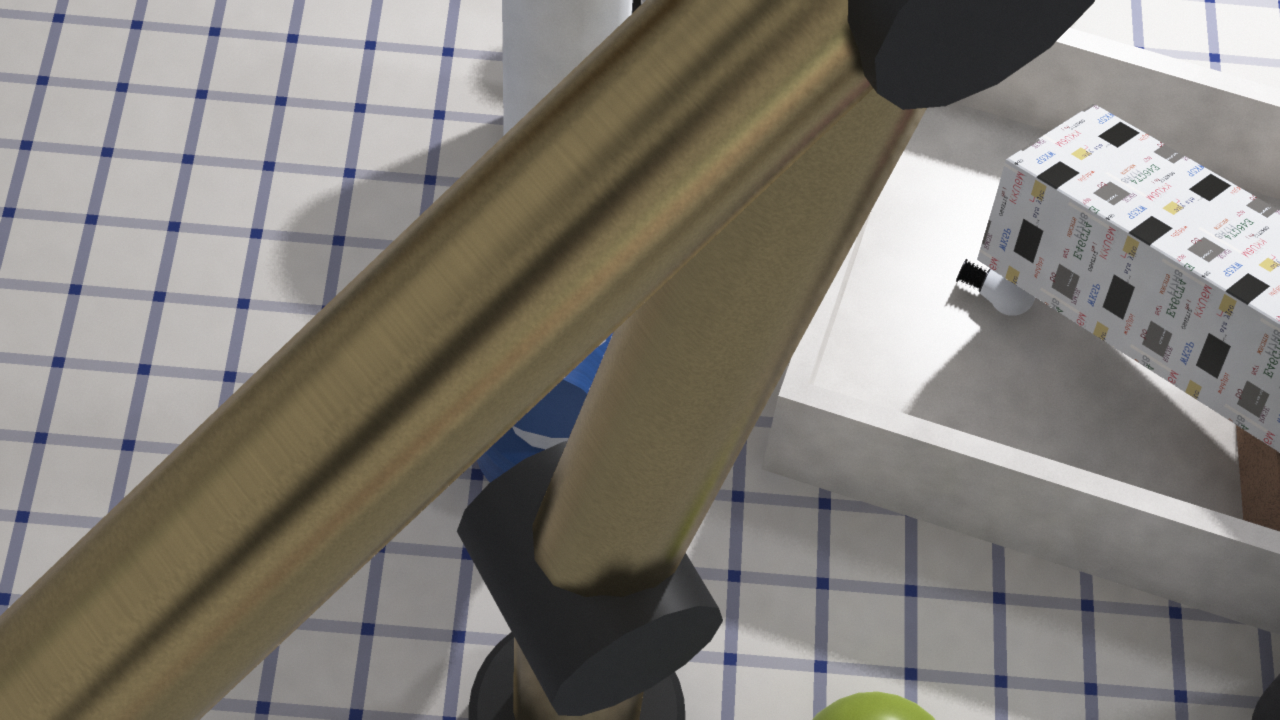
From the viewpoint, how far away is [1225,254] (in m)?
0.975

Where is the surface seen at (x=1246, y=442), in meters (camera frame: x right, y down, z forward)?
(0.299, 0.041, 1.055)

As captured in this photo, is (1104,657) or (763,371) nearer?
(763,371)

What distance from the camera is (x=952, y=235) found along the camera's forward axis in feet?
3.685

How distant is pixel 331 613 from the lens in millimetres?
1001

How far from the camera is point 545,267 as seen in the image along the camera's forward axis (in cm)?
53.3

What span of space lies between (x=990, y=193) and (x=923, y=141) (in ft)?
0.154

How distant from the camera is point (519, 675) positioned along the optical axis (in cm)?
88.5

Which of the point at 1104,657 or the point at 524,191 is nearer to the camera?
the point at 524,191

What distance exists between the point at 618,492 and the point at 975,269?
41.6 cm

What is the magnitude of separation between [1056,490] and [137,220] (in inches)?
19.08

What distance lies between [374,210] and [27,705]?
59.2cm

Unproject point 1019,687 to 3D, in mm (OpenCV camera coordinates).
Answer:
(178, 153, 1002)

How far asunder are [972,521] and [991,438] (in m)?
0.055

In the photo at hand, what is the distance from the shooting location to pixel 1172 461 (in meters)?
1.063

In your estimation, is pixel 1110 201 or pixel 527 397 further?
pixel 1110 201

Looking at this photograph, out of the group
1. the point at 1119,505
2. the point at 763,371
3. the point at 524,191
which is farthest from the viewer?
the point at 1119,505

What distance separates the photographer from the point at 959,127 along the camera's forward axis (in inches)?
45.60

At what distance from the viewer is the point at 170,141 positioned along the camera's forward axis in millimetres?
1129

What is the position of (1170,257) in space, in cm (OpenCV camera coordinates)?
(24.0, -4.6, 96.9)

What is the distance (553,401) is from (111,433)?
239mm

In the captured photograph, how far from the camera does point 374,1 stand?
3.879 ft

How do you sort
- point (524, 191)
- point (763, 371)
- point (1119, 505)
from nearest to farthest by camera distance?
point (524, 191)
point (763, 371)
point (1119, 505)
